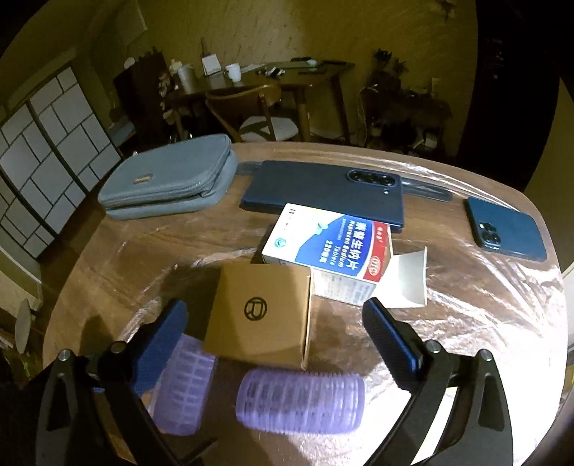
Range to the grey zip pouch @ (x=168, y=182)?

approximately 7.9 in

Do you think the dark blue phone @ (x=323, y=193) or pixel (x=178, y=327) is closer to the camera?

pixel (x=178, y=327)

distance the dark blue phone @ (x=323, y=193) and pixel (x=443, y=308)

approximately 5.4 in

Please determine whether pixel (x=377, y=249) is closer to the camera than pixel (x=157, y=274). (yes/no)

yes

